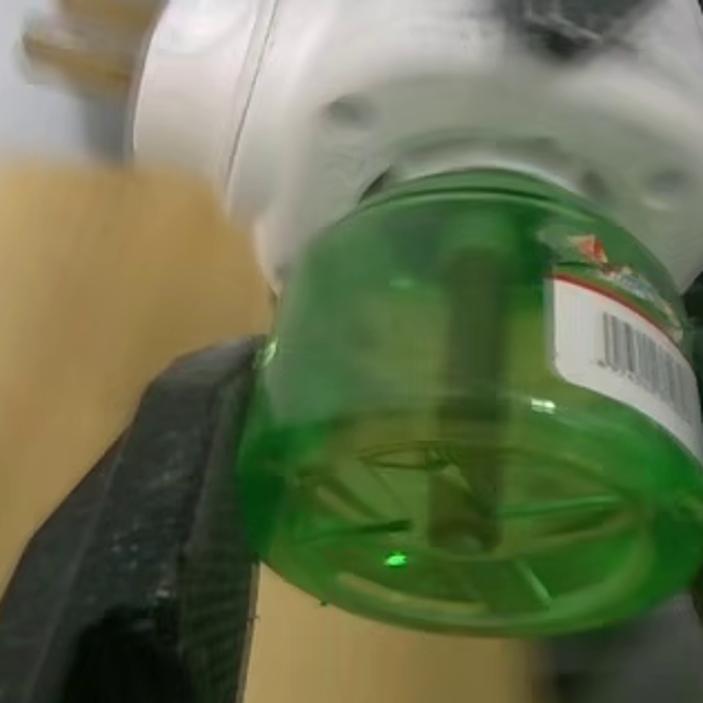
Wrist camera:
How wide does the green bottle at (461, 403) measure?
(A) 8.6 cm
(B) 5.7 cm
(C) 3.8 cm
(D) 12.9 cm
C
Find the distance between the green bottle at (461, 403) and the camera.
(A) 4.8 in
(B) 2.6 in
B
